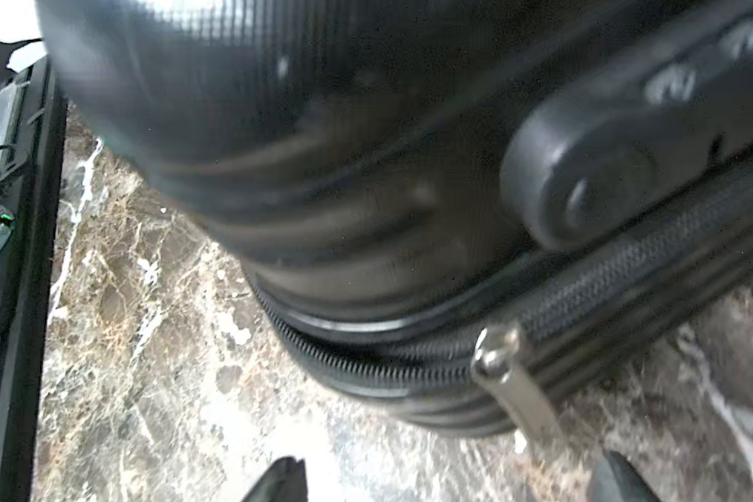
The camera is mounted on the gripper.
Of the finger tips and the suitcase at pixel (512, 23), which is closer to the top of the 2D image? the suitcase at pixel (512, 23)
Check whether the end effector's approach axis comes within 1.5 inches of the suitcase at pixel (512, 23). nope
